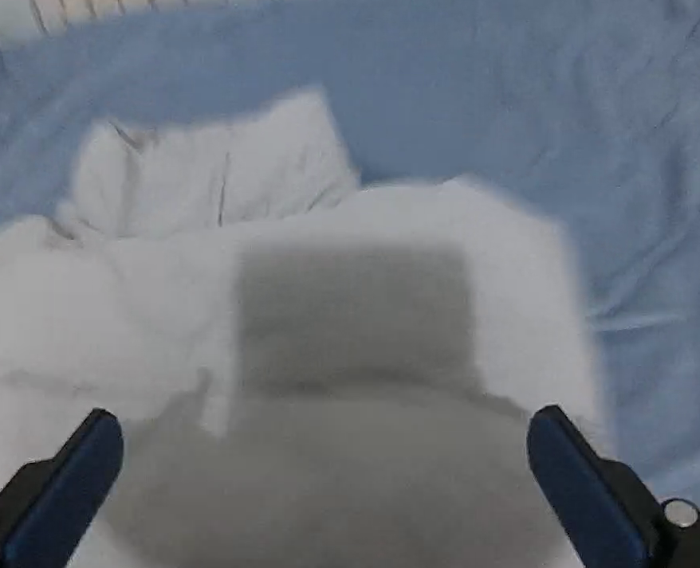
Query: Which is the far one, pixel column 165, row 244 or pixel column 84, row 472? Answer in a sentence.
Result: In this photo, of pixel column 165, row 244 and pixel column 84, row 472, the more distant one is pixel column 165, row 244.
Query: Estimate how far from the lens pixel column 202, row 196 is. Answer in a sentence.
Result: Pixel column 202, row 196 is at a depth of 293 mm.
Query: Work out how far pixel column 219, row 420 is from the camera's viewpoint. Answer in a sentence.
Result: In camera coordinates, pixel column 219, row 420 has a depth of 196 mm.
